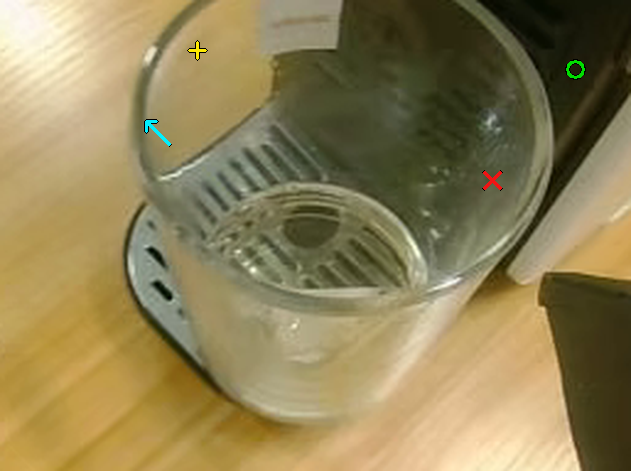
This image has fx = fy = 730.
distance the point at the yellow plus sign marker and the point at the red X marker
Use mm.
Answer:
Around 61 millimeters
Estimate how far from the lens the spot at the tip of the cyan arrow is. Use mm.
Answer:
Around 132 millimeters
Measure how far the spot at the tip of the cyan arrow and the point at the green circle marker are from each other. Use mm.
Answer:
Around 79 millimeters
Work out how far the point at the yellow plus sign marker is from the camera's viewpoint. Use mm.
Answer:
Around 143 millimeters
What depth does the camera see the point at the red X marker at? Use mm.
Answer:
Around 147 millimeters
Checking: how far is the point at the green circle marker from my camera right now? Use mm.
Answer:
Around 146 millimeters
